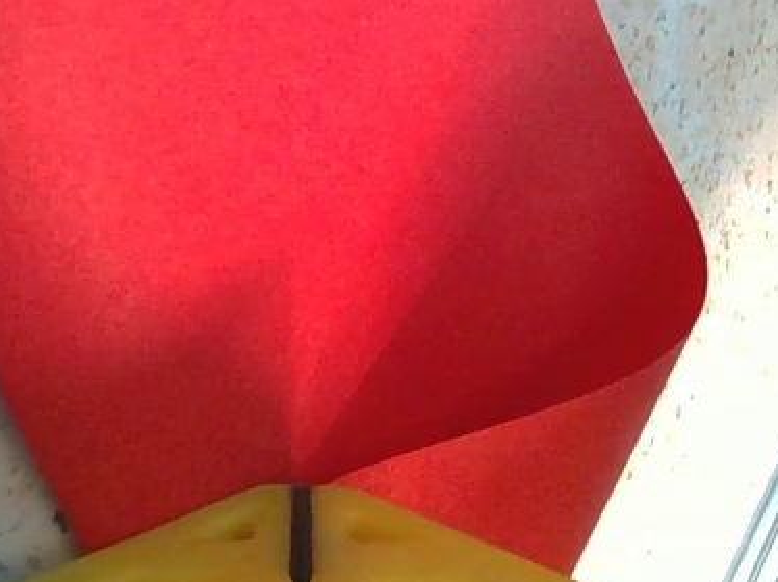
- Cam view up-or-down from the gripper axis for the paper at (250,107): up
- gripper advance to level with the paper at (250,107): 1 cm
